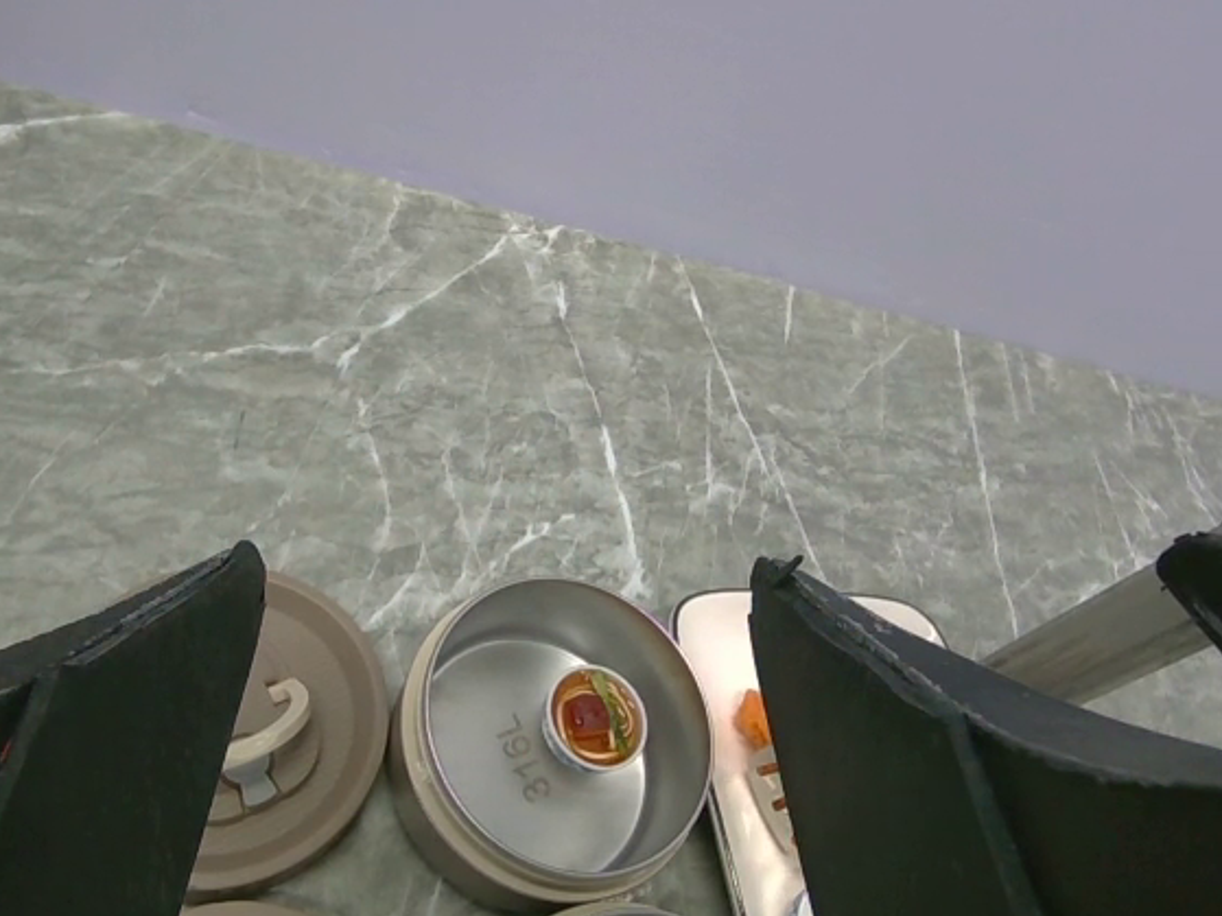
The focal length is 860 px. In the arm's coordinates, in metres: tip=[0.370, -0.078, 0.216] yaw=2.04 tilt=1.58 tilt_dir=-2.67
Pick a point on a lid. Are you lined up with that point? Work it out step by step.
Lid: pixel (304, 755)
Spot straight below the gripper: (321, 871)
Gap right in the picture: about -0.014 m
Gap up in the picture: about 0.032 m
Picture right, in the arm's axes = (cos(yaw), sin(yaw)) = (cos(2.04), sin(2.04)) = (-0.452, 0.892)
Picture up, in the arm's axes = (-sin(yaw), cos(yaw)) = (-0.892, -0.452)
Move = gap right * picture right + gap up * picture up = -0.014 * (-0.452, 0.892) + 0.032 * (-0.892, -0.452) = (-0.022, -0.027) m
Goal = tip + move = (0.370, -0.078) + (-0.022, -0.027) = (0.348, -0.105) m
Length of the move = sqrt((-0.022)^2 + (-0.027)^2) = 0.035 m
Lined up (within 0.02 m)? 0.035 >= 0.02, so no
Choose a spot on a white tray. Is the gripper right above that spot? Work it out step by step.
White tray: pixel (761, 871)
Spot straight below the gripper: (321, 871)
Gap right in the picture: about 0.160 m
Gap up in the picture: about 0.010 m
Picture right, in the arm's axes = (cos(yaw), sin(yaw)) = (cos(2.04), sin(2.04)) = (-0.452, 0.892)
Picture up, in the arm's axes = (-sin(yaw), cos(yaw)) = (-0.892, -0.452)
Move = gap right * picture right + gap up * picture up = 0.160 * (-0.452, 0.892) + 0.010 * (-0.892, -0.452) = (-0.081, 0.138) m
Goal = tip + move = (0.370, -0.078) + (-0.081, 0.138) = (0.289, 0.060) m
Length of the move = sqrt((-0.081)^2 + 0.138^2) = 0.160 m
Lined up (within 0.02 m)? 0.160 >= 0.02, so no
